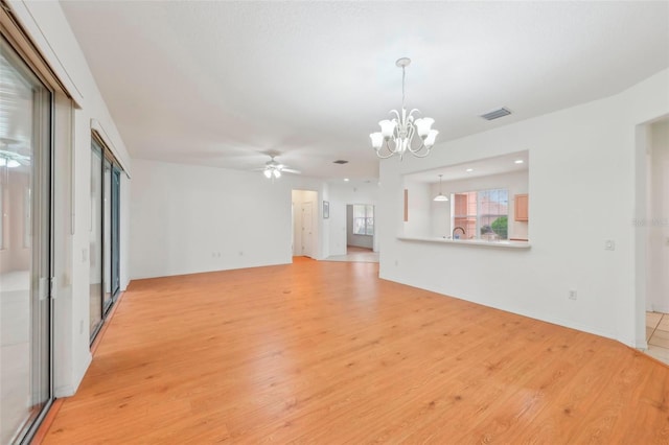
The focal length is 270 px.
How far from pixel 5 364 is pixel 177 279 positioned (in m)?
4.94

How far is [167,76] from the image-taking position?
262cm

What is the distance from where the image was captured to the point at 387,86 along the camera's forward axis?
9.05 ft

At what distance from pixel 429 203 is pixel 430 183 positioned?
66 centimetres

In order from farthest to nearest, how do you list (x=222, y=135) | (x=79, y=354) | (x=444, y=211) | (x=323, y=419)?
1. (x=444, y=211)
2. (x=222, y=135)
3. (x=79, y=354)
4. (x=323, y=419)

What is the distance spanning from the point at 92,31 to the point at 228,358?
9.46 feet

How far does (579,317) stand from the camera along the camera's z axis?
3.33 m

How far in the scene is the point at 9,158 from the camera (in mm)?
1486

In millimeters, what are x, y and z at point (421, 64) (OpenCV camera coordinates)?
(764, -1385, 2381)

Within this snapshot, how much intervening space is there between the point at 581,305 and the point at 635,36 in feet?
9.27

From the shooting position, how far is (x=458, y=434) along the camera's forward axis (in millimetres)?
1691

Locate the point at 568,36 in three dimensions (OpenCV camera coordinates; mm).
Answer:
(1750, -1398, 2039)

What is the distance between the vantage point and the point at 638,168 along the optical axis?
2.88 m

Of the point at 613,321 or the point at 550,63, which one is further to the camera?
the point at 613,321

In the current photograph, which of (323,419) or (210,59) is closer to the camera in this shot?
(323,419)

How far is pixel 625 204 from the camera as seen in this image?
2.97 metres

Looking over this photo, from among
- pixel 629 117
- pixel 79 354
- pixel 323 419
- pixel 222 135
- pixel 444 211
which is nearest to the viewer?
pixel 323 419

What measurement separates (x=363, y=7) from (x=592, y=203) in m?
3.43

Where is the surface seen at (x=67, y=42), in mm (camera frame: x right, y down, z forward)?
(-1850, -1249, 1885)

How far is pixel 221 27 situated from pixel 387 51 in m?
1.26

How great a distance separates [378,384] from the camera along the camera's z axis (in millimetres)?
2188

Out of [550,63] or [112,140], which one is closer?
[550,63]

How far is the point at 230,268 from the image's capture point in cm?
730
